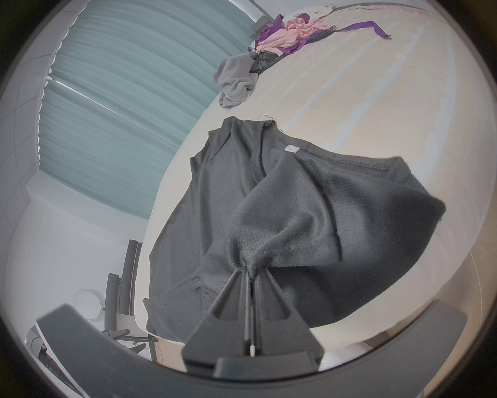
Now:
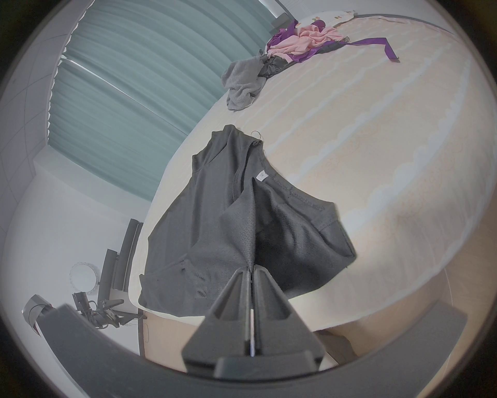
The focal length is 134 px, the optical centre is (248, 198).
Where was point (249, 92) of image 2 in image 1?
[244, 85]
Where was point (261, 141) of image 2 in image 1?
[274, 121]
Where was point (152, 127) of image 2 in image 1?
[143, 143]
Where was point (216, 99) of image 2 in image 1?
[205, 106]
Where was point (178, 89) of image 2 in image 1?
[165, 101]
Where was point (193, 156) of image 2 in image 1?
[191, 159]
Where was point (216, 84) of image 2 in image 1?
[202, 93]
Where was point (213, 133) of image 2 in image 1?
[210, 132]
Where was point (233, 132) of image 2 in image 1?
[236, 122]
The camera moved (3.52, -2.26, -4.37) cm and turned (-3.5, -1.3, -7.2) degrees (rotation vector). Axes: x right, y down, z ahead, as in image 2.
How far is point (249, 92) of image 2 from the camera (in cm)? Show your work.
Same point in image 1: (244, 85)
Lens distortion: too large to triangulate
Estimated depth ≈ 33.3 cm
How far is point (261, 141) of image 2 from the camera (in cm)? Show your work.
Same point in image 1: (274, 121)
Lens distortion: too large to triangulate
Estimated depth ≈ 21.8 cm
